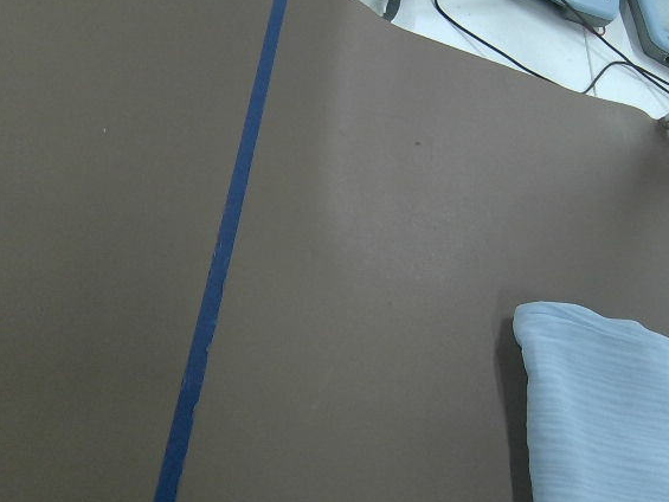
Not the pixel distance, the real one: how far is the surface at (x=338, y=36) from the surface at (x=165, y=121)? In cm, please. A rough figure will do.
roughly 16 centimeters

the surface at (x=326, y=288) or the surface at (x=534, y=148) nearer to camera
the surface at (x=326, y=288)

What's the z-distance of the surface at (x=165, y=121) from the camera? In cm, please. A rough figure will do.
roughly 35 centimeters

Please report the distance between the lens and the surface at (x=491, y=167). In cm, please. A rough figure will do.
roughly 42 centimeters

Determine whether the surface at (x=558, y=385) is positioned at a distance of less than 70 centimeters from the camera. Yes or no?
yes

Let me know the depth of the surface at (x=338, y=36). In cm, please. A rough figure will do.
roughly 43 centimeters

